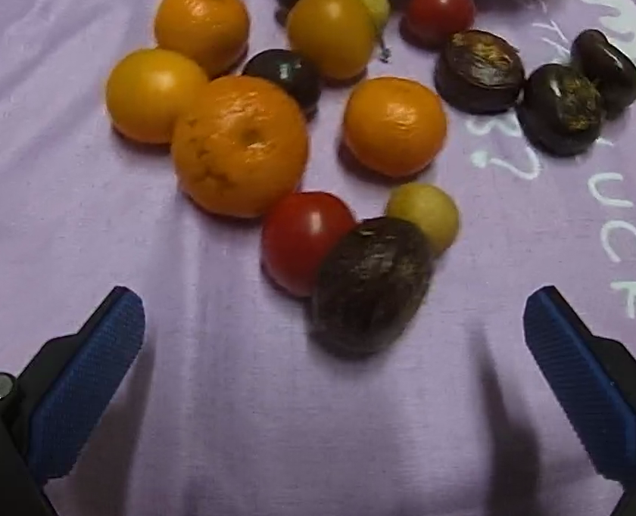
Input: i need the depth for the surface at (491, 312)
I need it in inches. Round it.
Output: 6 inches
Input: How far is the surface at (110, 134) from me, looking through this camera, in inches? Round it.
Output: 7 inches
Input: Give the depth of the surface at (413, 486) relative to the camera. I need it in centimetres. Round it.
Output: 12 centimetres
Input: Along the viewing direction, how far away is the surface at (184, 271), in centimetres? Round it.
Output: 15 centimetres
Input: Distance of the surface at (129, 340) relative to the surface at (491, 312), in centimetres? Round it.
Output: 11 centimetres
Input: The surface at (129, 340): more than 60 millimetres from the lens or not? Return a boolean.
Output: true
